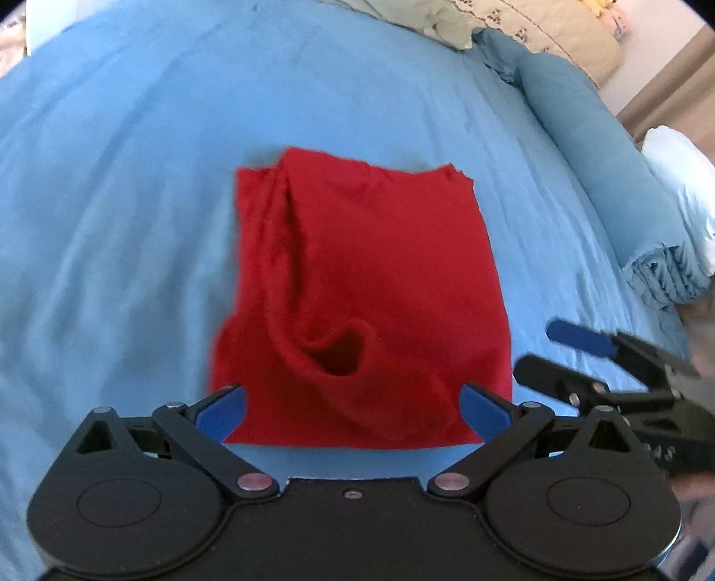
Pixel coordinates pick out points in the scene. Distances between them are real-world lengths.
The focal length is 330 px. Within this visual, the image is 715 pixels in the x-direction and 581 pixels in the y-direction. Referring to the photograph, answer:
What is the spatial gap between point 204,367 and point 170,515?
0.156 metres

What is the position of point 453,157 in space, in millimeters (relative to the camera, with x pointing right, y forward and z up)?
(137, 417, 217)

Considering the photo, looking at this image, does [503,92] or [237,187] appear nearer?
[237,187]

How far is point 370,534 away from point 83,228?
0.267 meters

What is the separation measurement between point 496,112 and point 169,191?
706mm

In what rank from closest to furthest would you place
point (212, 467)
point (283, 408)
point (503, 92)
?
point (212, 467) < point (283, 408) < point (503, 92)

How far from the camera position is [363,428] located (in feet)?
0.680

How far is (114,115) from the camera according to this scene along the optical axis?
0.224 m

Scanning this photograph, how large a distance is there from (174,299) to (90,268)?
71 mm

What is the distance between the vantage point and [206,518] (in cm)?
4.7

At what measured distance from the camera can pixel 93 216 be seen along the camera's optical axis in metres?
0.188

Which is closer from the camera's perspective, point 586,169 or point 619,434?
point 619,434

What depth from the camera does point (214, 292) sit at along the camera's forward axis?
0.211 metres

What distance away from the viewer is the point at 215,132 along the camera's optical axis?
26.9 centimetres

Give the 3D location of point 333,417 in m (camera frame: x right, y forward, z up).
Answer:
(-0.014, 0.203, -0.067)

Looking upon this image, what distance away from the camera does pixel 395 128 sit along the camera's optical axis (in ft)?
1.277

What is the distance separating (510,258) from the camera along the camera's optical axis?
1.199ft

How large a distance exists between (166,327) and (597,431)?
0.226m

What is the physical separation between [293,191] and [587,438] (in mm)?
252

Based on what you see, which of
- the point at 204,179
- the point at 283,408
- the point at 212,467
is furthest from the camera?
the point at 204,179

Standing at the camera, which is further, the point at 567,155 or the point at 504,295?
the point at 567,155

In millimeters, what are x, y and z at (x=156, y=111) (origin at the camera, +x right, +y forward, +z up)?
(-205, 249, 206)

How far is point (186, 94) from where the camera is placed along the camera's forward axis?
27.3cm
